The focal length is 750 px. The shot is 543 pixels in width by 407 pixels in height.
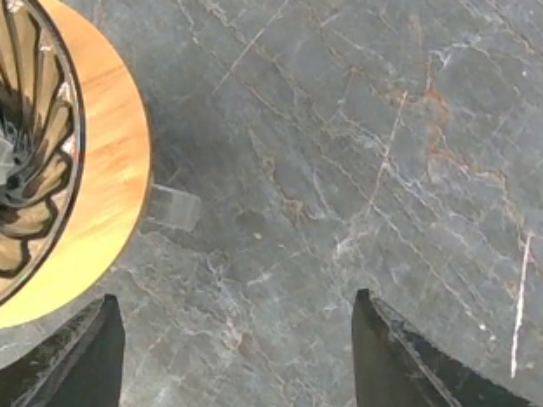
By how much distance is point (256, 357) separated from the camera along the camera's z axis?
35.0 centimetres

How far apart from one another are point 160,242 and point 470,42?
174mm

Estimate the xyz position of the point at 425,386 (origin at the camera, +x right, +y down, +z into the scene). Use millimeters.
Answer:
(20, 24, 96)

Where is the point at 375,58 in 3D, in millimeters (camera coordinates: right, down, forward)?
(48, -68, 359)

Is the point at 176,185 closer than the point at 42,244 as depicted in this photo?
No

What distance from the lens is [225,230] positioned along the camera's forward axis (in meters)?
0.352

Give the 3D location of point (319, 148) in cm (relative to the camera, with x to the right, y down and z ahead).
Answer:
(2.2, -2.5, 35.6)

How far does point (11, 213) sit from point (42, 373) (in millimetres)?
156

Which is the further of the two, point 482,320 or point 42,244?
point 482,320

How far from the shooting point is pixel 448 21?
0.362m

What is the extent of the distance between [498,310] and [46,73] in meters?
0.242

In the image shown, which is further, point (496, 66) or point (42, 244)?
point (496, 66)

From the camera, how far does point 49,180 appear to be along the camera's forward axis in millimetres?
233

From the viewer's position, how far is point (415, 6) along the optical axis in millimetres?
361

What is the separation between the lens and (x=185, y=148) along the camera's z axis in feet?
1.153

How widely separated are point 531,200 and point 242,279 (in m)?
0.142

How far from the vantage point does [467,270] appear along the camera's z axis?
35.8 centimetres

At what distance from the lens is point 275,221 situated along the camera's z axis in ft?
1.159

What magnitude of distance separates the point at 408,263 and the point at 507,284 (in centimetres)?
4.9

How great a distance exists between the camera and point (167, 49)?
1.157 ft

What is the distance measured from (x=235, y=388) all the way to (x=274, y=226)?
0.255 feet
